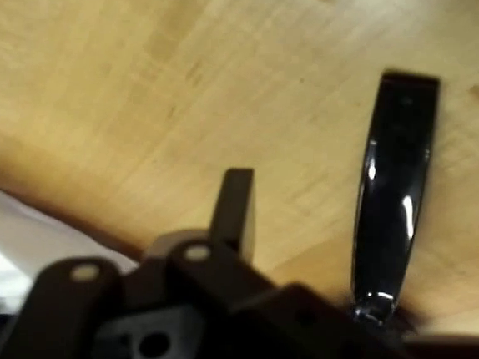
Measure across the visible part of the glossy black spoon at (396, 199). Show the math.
Real span ≈ 2.1 cm
Opposite edges: (359, 193), (422, 204)
Apparent span = √((422 − 359)² + (204 − 193)²) = 64 px
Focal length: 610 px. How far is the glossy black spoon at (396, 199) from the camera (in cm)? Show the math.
Distance from the camera = focal length × real span ÷ apparent span = 610 × 2.1 ÷ 64 = 20.0 cm
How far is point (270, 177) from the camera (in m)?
0.230
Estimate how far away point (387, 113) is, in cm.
17.7
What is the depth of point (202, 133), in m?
0.219
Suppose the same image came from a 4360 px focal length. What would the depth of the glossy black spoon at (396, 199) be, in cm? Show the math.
Distance from the camera = focal length × real span ÷ apparent span = 4360 × 2.1 ÷ 64 = 143.1 cm
